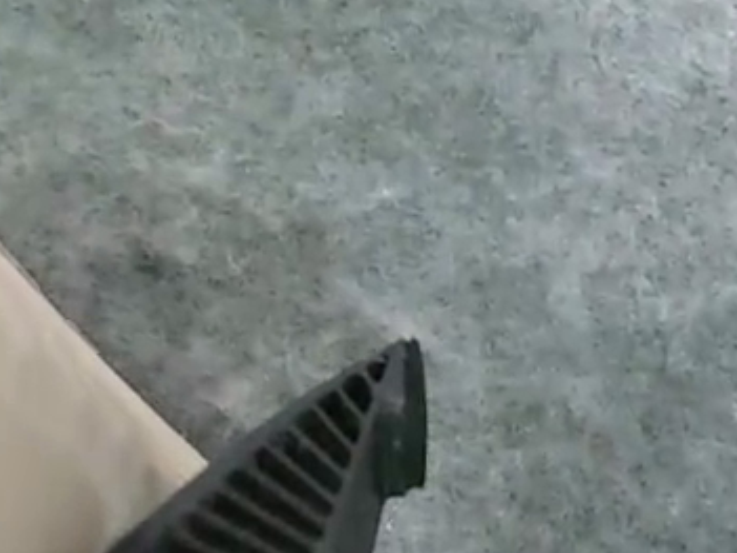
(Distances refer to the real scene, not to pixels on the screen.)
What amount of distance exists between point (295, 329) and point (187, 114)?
48 mm

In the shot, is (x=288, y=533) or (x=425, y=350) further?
(x=425, y=350)

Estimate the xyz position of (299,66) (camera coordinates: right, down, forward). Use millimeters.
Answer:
(-14, -43, 193)

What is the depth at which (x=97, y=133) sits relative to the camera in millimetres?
186

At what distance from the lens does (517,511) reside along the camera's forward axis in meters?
0.171

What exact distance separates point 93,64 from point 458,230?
0.078m

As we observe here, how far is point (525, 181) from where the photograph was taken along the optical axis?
18.9 cm

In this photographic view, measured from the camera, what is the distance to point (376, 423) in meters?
0.119

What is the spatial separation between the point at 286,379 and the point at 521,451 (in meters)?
0.044

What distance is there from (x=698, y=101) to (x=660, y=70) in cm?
1.1

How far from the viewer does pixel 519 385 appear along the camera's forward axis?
0.177 metres

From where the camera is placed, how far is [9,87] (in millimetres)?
188

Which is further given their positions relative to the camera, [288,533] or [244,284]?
[244,284]

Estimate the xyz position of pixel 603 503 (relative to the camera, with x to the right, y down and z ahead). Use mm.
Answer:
(42, 41, 172)

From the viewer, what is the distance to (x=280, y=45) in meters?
0.194

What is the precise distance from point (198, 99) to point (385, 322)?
0.189ft

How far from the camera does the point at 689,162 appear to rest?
0.192 m

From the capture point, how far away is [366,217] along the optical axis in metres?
0.185

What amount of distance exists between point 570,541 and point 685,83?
0.098 meters

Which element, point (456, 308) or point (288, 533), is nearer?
point (288, 533)

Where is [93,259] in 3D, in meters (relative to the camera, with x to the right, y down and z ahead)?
(-0.049, -0.003, 0.180)
